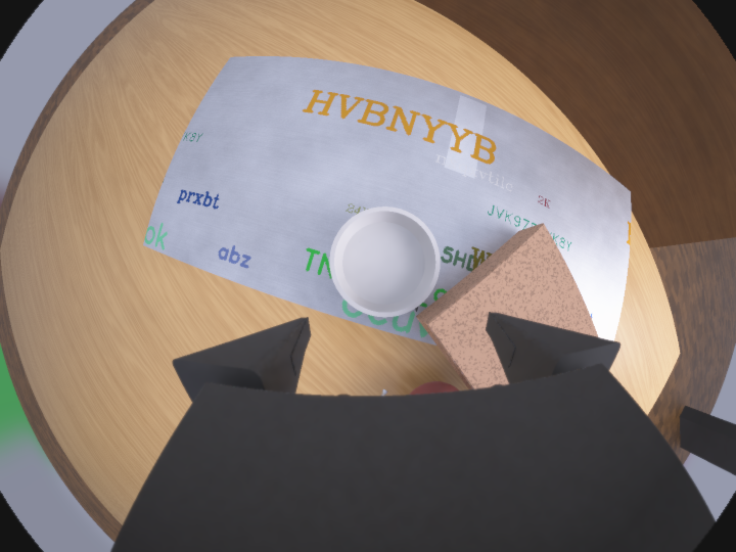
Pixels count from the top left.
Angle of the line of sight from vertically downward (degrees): 1
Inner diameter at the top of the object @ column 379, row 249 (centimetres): 6.0
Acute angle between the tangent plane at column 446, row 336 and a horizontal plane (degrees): 1
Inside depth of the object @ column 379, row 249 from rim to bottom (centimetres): 1.4
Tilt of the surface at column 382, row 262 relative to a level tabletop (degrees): 0
